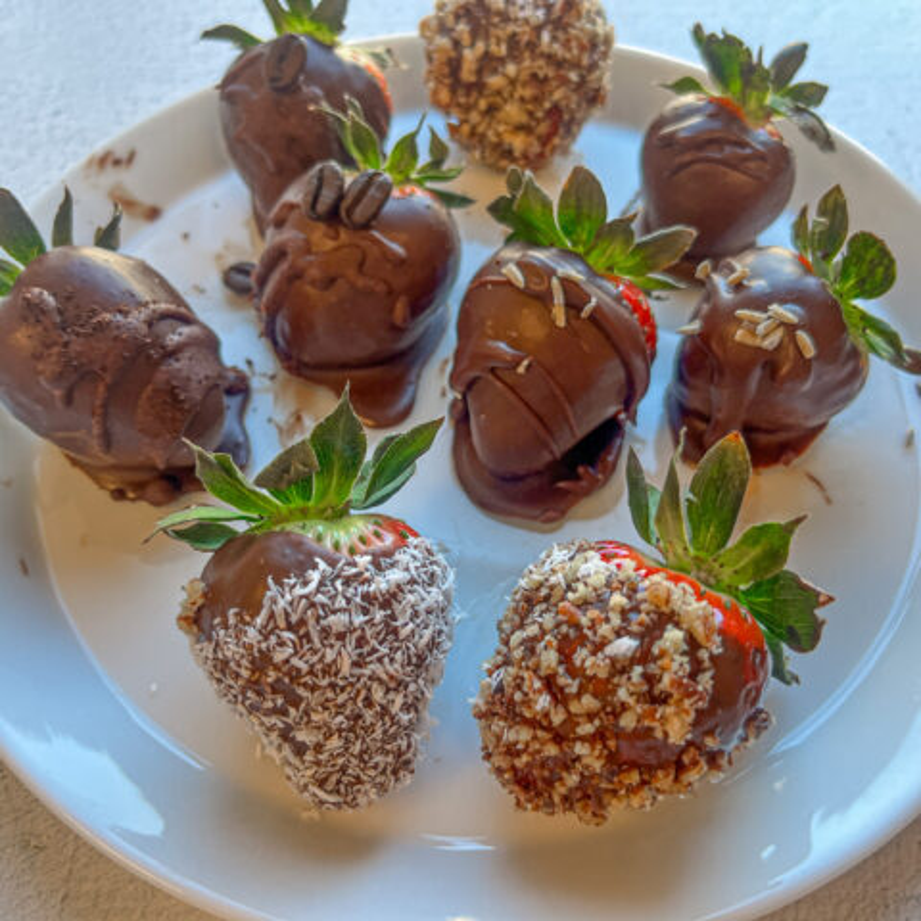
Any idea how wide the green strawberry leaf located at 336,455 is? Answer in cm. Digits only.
0.8
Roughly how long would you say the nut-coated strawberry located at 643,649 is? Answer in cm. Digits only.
5.9
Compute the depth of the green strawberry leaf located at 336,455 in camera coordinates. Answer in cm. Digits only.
22.7
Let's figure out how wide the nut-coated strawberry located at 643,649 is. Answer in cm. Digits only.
4.1
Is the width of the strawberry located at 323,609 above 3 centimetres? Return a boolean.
True
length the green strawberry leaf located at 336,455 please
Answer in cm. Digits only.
1.8
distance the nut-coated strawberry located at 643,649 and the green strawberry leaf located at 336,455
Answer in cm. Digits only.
5.4
